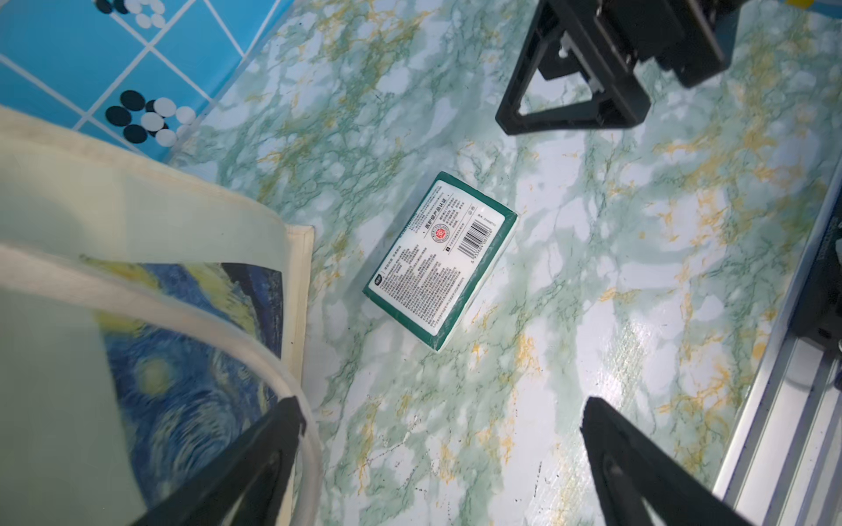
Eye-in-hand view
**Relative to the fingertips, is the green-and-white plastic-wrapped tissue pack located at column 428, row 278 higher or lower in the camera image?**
higher

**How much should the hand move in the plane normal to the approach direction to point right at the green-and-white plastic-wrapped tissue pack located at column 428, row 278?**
left 6 millimetres / down 57 millimetres

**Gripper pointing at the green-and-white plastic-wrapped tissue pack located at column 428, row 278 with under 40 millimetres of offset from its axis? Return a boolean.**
false

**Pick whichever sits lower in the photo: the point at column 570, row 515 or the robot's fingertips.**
the point at column 570, row 515

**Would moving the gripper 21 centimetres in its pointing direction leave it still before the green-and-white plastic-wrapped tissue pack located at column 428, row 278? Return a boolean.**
false

